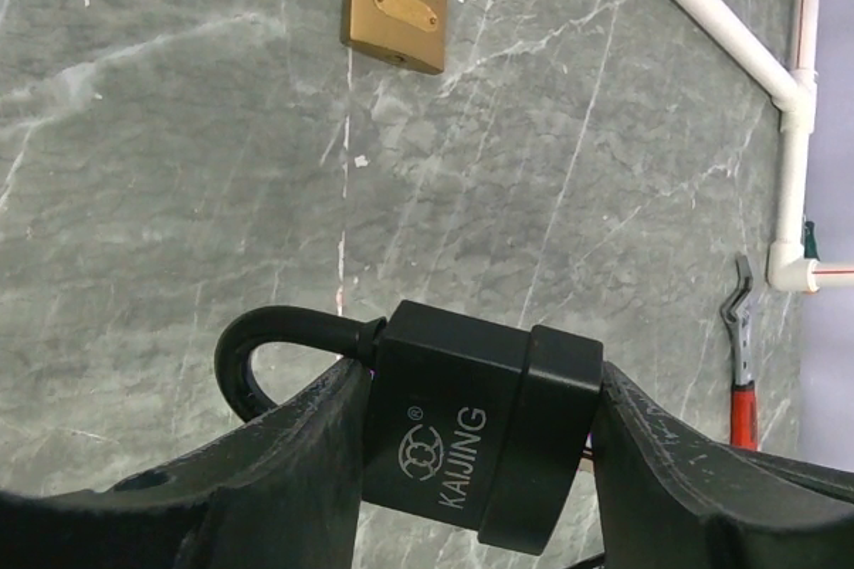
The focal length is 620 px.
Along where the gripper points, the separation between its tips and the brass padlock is 23 cm.
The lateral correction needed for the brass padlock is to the left.
